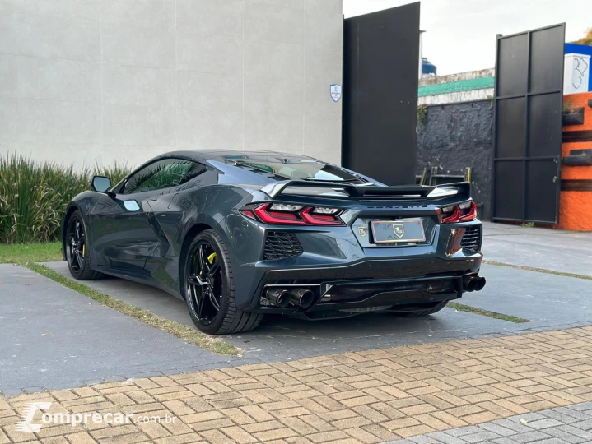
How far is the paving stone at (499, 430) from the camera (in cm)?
358.2
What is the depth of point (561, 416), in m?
3.795
